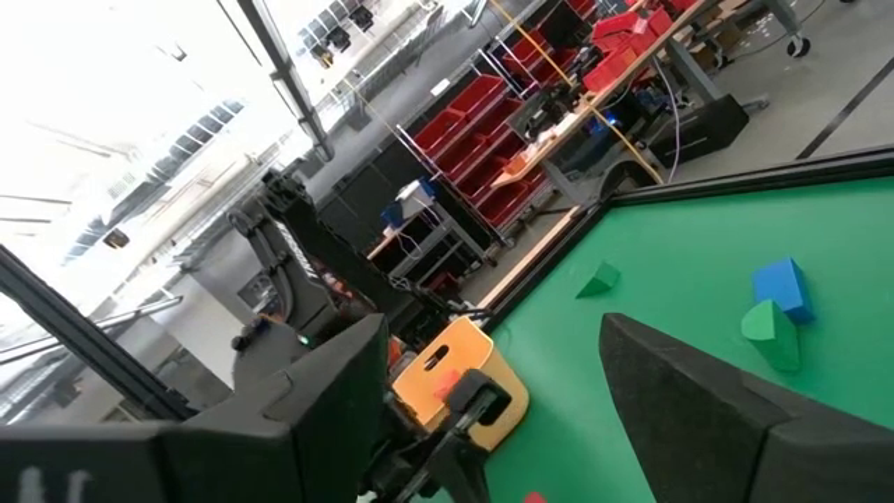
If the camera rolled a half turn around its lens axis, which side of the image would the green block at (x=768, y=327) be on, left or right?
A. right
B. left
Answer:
B
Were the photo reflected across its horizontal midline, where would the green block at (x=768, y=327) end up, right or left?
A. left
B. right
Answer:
B
